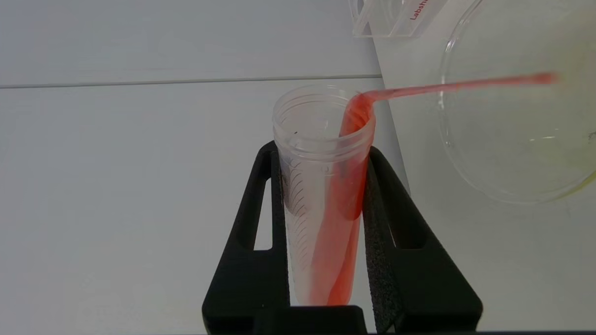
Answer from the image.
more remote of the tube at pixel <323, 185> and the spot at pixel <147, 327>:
The spot at pixel <147, 327>
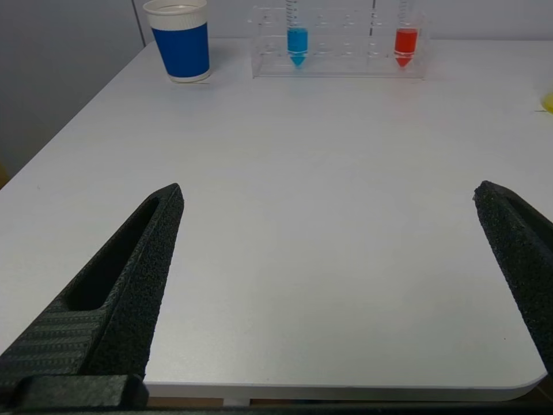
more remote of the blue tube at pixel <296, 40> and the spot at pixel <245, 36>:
The spot at pixel <245, 36>
